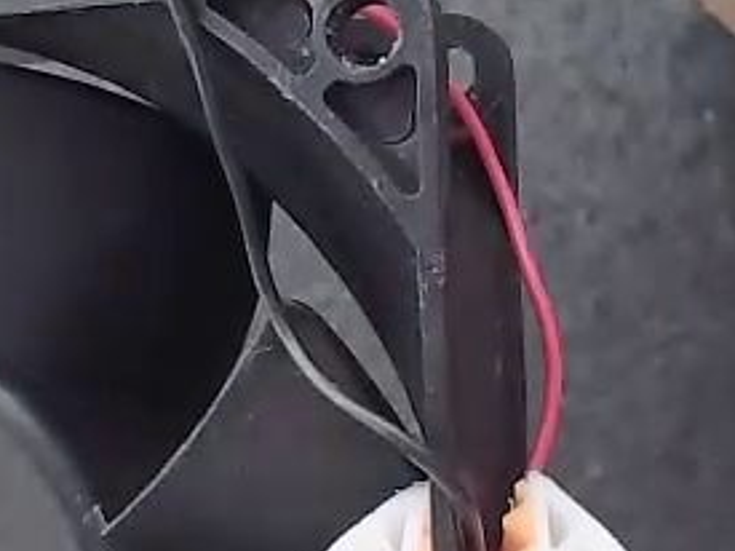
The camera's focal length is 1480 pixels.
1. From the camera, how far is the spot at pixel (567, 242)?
29.2 cm
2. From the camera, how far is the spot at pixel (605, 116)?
29.2 cm
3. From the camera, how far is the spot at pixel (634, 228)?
28.6 cm
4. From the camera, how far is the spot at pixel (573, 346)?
28.8 cm
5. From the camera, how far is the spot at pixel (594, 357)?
28.6 cm
